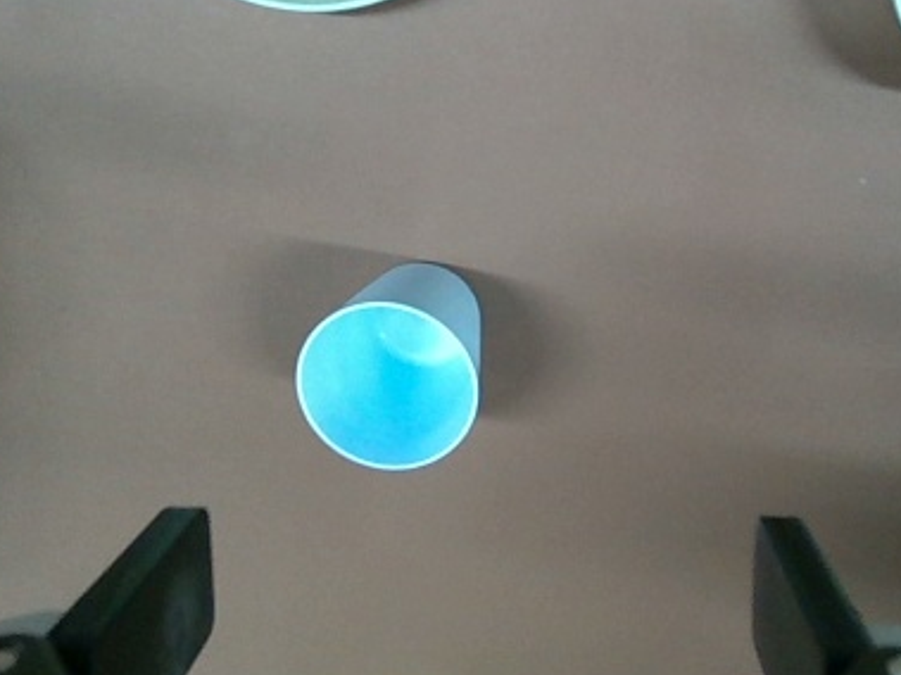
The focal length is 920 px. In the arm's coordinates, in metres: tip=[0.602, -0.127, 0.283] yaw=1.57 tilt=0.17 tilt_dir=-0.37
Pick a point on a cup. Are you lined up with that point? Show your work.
Cup: pixel (388, 367)
Where the gripper would land: (557, 201)
Gap right in the picture ~ -0.085 m
Gap up in the picture ~ -0.083 m
Picture right, in the arm's axes = (cos(yaw), sin(yaw)) = (cos(1.57), sin(1.57)) = (0.001, 1.000)
Picture up, in the arm's axes = (-sin(yaw), cos(yaw)) = (-1.000, 0.001)
Move = gap right * picture right + gap up * picture up = -0.085 * (0.001, 1.000) + (-0.083) * (-1.000, 0.001) = (0.083, -0.085) m
New position = tip + move = (0.602, -0.127) + (0.083, -0.085) = (0.685, -0.212) m
Distance to move = sqrt(0.083**2 + (-0.085)**2) = 0.119 m
Lined up (within 0.02 m)? 0.119 >= 0.02, so no
